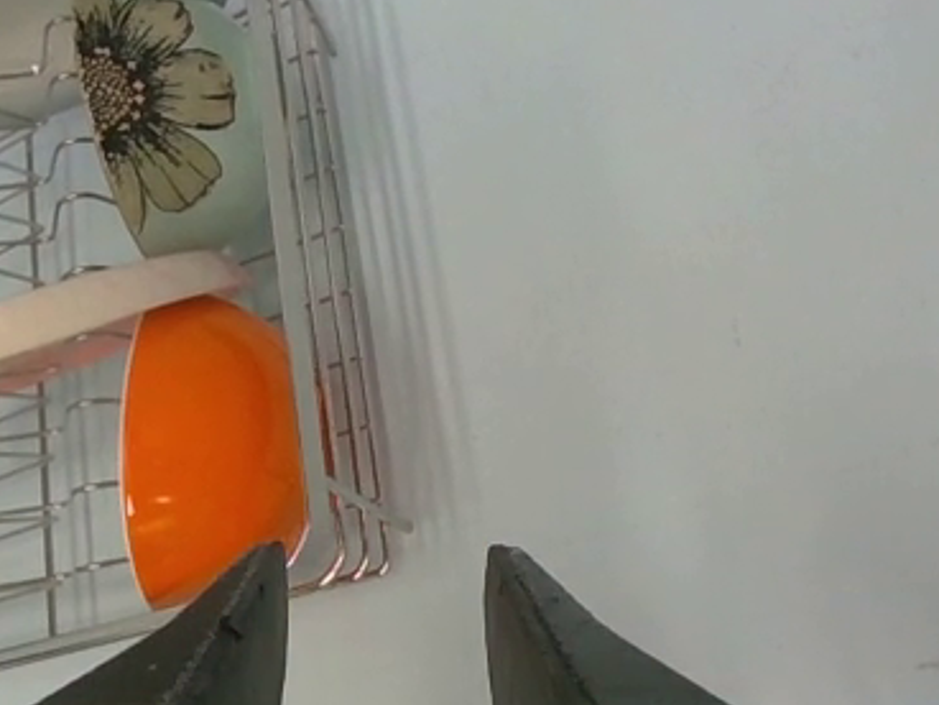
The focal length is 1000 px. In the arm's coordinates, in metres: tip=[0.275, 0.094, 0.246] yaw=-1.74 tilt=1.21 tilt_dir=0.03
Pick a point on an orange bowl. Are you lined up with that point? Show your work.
Orange bowl: at (213, 489)
Going straight down, the gripper lands at: (702, 661)
Gap right in the picture: about -0.116 m
Gap up in the picture: about 0.048 m
Picture right, in the arm's axes = (cos(yaw), sin(yaw)) = (cos(-1.74), sin(-1.74)) = (-0.168, -0.986)
Picture up, in the arm's axes = (-sin(yaw), cos(yaw)) = (0.986, -0.168)
Move = gap right * picture right + gap up * picture up = -0.116 * (-0.168, -0.986) + 0.048 * (0.986, -0.168) = (0.067, 0.106) m
Target = tip + move = (0.275, 0.094) + (0.067, 0.106) = (0.342, 0.200) m
Distance to move = sqrt(0.067^2 + 0.106^2) = 0.125 m
Lined up (within 0.02 m)? 0.125 >= 0.02, so no
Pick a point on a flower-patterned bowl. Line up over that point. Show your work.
Flower-patterned bowl: at (167, 77)
Going straight down, the gripper lands at: (702, 661)
Gap right in the picture: about -0.134 m
Gap up in the picture: about 0.191 m
Picture right, in the arm's axes = (cos(yaw), sin(yaw)) = (cos(-1.74), sin(-1.74)) = (-0.168, -0.986)
Picture up, in the arm's axes = (-sin(yaw), cos(yaw)) = (0.986, -0.168)
Move = gap right * picture right + gap up * picture up = -0.134 * (-0.168, -0.986) + 0.191 * (0.986, -0.168) = (0.211, 0.100) m
Target = tip + move = (0.275, 0.094) + (0.211, 0.100) = (0.486, 0.194) m
Distance to move = sqrt(0.211^2 + 0.100^2) = 0.233 m
Already lined up (within 0.02 m)? 0.233 >= 0.02, so no
